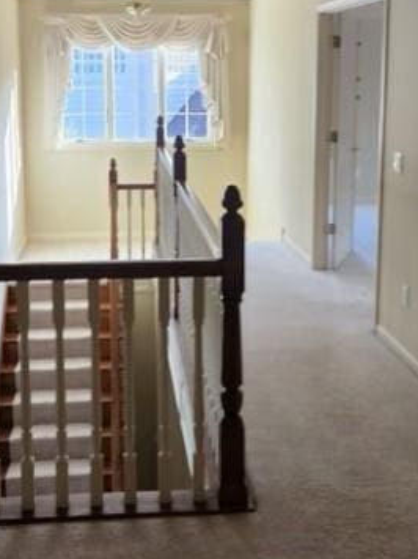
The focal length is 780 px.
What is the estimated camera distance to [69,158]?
8.68m

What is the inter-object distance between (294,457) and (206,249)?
3.08 ft

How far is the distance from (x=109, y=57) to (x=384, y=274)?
511 centimetres

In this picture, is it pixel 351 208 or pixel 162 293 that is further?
pixel 351 208

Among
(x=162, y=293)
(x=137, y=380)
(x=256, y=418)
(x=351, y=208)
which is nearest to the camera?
(x=162, y=293)

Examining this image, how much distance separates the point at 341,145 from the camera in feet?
19.6

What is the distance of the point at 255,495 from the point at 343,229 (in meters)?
3.65

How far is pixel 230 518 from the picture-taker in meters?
2.82

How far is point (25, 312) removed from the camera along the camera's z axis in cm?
265

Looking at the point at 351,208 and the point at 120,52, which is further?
the point at 120,52

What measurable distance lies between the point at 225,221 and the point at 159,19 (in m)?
6.33

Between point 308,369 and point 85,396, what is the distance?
115 inches

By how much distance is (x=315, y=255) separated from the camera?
6.19 metres

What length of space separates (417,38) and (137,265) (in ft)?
7.20

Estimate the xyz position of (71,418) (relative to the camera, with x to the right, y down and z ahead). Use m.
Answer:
(-1.14, 1.12, 6.59)

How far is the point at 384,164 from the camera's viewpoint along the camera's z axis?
4.49 m

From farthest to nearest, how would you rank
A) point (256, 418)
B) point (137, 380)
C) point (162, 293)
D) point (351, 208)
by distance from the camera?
point (137, 380), point (351, 208), point (256, 418), point (162, 293)

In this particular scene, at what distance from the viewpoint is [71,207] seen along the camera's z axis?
8791 mm

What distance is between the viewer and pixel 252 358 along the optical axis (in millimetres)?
4406

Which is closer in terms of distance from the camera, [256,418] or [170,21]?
[256,418]

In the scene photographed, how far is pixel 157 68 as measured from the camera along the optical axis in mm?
8688

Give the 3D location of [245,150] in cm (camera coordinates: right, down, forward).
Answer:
(43, -151, 901)

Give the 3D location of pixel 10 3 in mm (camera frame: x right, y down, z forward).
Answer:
(-1959, -2705, 7371)
